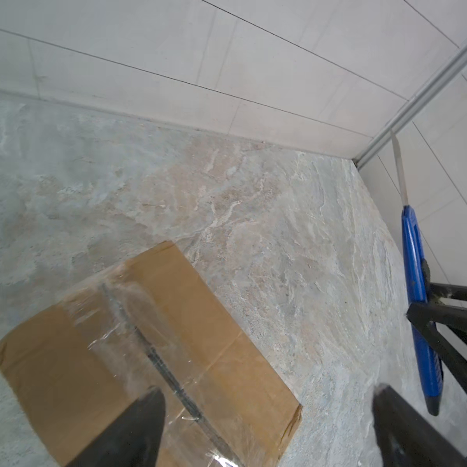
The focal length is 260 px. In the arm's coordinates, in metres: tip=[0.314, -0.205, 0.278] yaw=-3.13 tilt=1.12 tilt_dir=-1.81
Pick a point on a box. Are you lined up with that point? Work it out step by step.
Box: pixel (144, 329)
Going straight down, the gripper lands at: (188, 419)
Gap right in the picture ≈ -0.040 m
Gap up in the picture ≈ 0.050 m
Picture right, in the arm's axes = (cos(yaw), sin(yaw)) = (cos(-3.13), sin(-3.13)) = (-1.000, -0.012)
Picture up, in the arm's axes = (-sin(yaw), cos(yaw)) = (0.012, -1.000)
Move = gap right × picture right + gap up × picture up = -0.040 × (-1.000, -0.012) + 0.050 × (0.012, -1.000) = (0.041, -0.050) m
New position = tip + move = (0.314, -0.205) + (0.041, -0.050) = (0.355, -0.255) m
Length of the move = √(0.041² + (-0.050)²) = 0.065 m
Lined up (within 0.02 m)? 0.065 ≥ 0.02, so no
